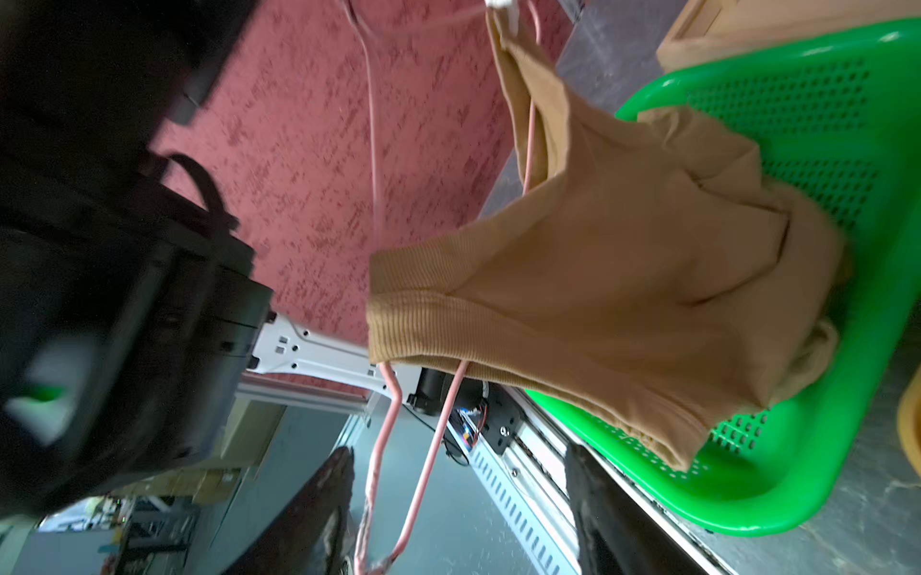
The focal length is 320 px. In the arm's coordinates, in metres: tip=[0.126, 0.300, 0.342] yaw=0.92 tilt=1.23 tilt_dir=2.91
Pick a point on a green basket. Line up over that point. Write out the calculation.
Green basket: pixel (747, 512)
Where the gripper would land: (718, 489)
Error right in the picture ≈ 0.016 m
Error up in the picture ≈ -0.013 m
Picture right, in the arm's axes = (cos(yaw), sin(yaw)) = (cos(0.92), sin(0.92)) = (0.606, 0.796)
Picture up, in the arm's axes = (-sin(yaw), cos(yaw)) = (-0.796, 0.606)
Move = error right × picture right + error up × picture up = 0.016 × (0.606, 0.796) + (-0.013) × (-0.796, 0.606) = (0.020, 0.005) m
Goal = tip + move = (0.126, 0.300) + (0.020, 0.005) = (0.146, 0.305) m
Length of the move = √(0.020² + 0.005²) = 0.021 m
Lined up before the move (within 0.02 m)? 0.021 ≥ 0.02, so no
